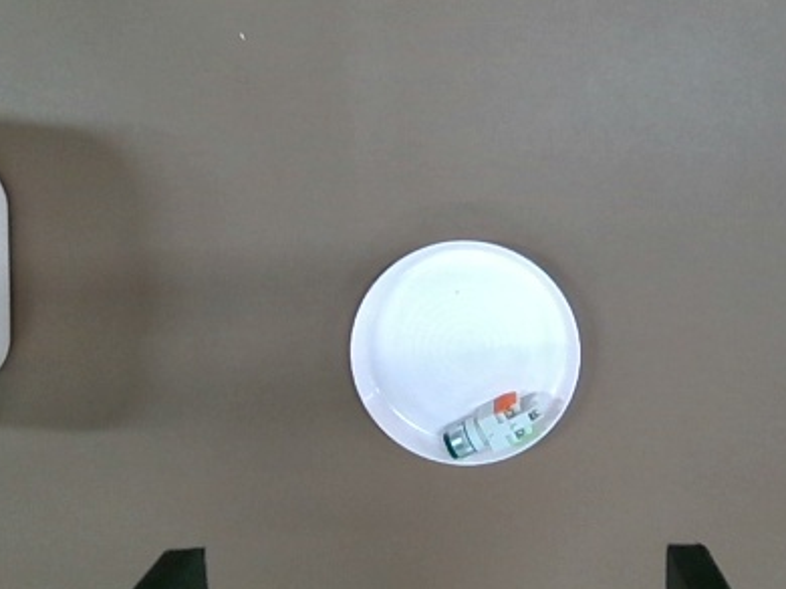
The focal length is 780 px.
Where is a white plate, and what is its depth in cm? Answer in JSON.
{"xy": [464, 323], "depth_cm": 63.7}
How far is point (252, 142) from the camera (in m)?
0.624
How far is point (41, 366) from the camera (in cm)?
65.7
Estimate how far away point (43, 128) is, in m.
0.627
